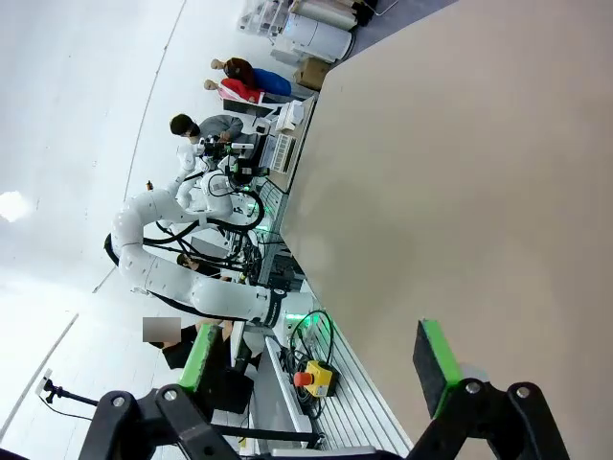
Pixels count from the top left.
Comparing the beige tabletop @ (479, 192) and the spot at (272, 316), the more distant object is the spot at (272, 316).
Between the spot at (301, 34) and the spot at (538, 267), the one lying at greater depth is the spot at (301, 34).
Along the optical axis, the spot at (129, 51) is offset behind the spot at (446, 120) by 321 centimetres.
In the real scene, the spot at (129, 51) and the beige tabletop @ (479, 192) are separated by 478 centimetres, point to point.
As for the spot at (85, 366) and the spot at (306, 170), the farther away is the spot at (85, 366).
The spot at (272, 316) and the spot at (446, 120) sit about 83 centimetres from each other.
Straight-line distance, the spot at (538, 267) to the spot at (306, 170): 88 centimetres.
